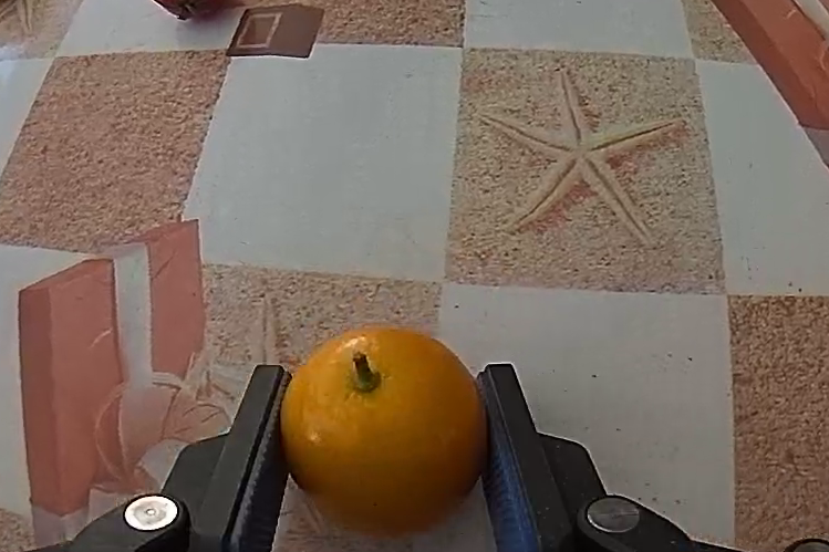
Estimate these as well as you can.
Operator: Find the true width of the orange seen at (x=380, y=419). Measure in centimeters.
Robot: roughly 3.0 centimeters
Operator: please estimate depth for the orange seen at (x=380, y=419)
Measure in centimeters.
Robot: roughly 9.1 centimeters
